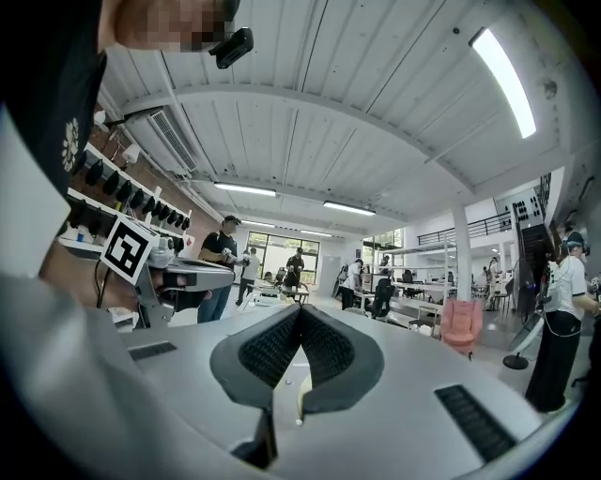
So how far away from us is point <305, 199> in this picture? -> 119.5 in.
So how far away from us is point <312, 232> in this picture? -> 195.5 in.
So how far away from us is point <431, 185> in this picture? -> 79.8 in.
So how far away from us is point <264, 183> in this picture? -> 114.6 in.
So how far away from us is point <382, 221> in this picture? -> 164.5 in.
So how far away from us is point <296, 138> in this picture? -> 67.8 in.
